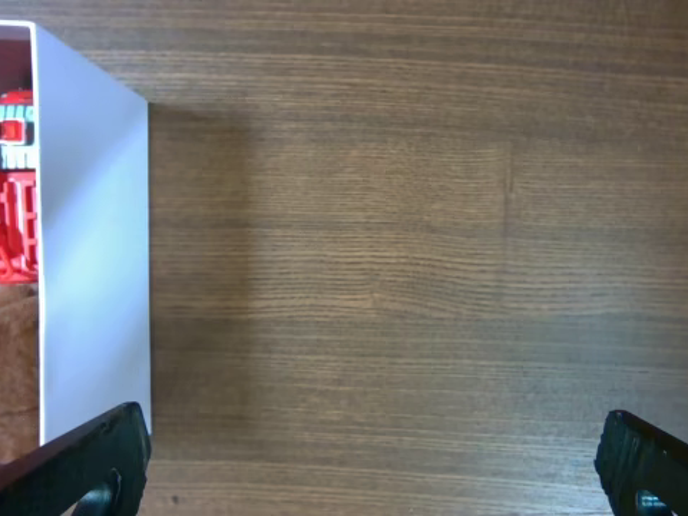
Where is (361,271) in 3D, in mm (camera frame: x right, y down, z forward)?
(11, 8, 267)

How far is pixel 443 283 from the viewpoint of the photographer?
0.870 feet

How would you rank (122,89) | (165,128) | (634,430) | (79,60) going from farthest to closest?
(165,128)
(122,89)
(79,60)
(634,430)

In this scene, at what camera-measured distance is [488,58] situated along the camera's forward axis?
0.862ft

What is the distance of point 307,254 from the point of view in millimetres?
269

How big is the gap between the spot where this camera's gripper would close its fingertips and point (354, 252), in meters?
0.177

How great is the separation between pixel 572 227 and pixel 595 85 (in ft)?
0.278

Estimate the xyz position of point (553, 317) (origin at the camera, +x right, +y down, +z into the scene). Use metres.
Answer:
(0.123, 0.035, 0.262)

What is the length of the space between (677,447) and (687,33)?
291mm

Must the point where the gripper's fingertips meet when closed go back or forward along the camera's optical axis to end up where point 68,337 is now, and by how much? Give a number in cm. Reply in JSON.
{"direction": "forward", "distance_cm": 10.5}

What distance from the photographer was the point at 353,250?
0.877 ft

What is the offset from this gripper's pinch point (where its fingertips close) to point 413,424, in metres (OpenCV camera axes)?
(0.033, 0.062, 0.172)

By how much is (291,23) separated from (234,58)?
0.038 metres

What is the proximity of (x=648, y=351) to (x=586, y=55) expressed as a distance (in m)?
0.179

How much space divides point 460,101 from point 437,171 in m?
0.043

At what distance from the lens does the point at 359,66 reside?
266 millimetres

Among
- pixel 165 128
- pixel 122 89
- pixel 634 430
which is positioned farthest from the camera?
pixel 165 128

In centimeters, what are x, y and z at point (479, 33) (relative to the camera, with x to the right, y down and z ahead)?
(7.9, -13.0, 26.3)

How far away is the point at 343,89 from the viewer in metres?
0.267

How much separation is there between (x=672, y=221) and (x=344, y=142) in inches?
7.83

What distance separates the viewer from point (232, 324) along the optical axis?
0.889ft

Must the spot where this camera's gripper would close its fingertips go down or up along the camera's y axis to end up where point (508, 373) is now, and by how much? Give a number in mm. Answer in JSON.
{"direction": "down", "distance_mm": 33}

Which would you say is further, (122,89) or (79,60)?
(122,89)

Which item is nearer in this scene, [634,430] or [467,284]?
[634,430]

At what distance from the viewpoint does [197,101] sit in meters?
0.271

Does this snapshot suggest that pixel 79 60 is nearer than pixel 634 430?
No

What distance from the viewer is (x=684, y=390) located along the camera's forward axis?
0.851 feet
